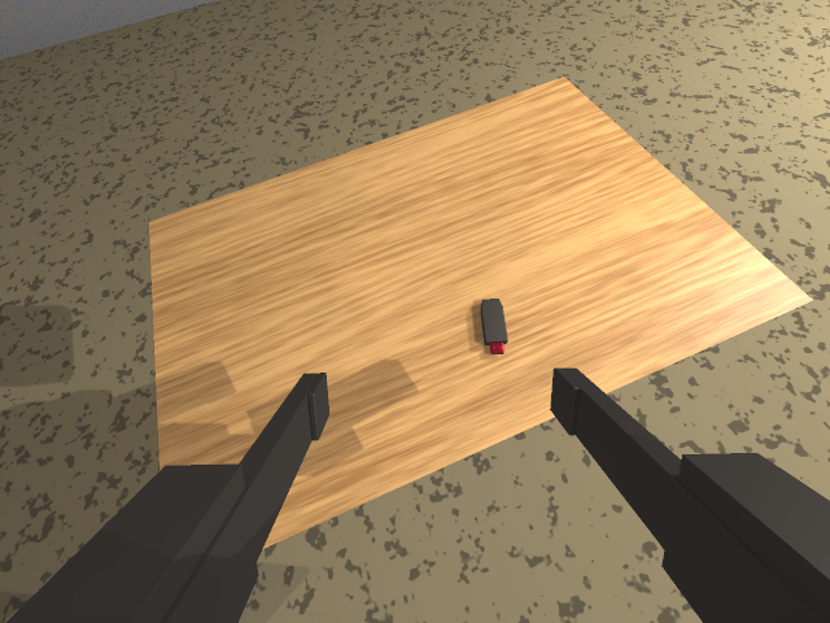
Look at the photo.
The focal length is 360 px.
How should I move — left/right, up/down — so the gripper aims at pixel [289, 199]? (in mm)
113 millimeters to the left, 83 millimeters up
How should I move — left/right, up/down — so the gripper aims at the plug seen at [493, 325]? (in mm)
40 millimeters to the right, 2 millimeters up
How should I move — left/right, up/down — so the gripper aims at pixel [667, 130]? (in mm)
201 millimeters to the right, 138 millimeters up
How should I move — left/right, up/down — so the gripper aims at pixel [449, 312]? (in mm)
14 millimeters to the right, 7 millimeters up
